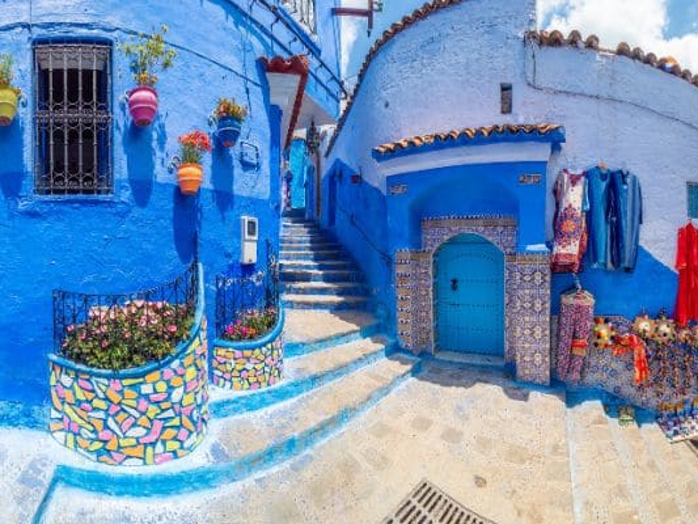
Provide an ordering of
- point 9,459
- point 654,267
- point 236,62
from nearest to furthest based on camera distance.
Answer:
point 9,459, point 236,62, point 654,267

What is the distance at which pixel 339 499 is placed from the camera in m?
3.93

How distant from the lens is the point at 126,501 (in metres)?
3.58

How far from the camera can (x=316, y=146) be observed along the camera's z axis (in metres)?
14.6

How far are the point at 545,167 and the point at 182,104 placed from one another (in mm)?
5239

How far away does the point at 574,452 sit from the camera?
199 inches

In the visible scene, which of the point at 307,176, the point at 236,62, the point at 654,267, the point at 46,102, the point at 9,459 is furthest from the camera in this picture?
the point at 307,176

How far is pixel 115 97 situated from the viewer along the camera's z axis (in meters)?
4.36

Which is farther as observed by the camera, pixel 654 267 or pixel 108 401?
pixel 654 267

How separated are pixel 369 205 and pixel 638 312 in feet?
16.7

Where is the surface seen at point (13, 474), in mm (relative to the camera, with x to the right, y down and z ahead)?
(-3092, 1959, 3475)

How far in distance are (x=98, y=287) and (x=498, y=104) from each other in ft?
21.5

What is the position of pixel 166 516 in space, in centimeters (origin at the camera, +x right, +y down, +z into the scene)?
(-167, 232, 350)

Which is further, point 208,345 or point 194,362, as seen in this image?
point 208,345

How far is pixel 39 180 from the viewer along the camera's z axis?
419cm

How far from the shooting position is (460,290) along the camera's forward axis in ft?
24.1

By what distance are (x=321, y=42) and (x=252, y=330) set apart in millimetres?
6907

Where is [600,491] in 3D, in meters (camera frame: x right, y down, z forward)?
(2.76, 2.54, 4.45)

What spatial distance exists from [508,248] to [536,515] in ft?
12.3

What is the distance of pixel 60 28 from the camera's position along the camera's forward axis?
4180 mm

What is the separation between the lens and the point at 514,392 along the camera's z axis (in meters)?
6.02

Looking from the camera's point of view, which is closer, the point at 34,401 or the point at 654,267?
the point at 34,401

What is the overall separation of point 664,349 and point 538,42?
17.6ft
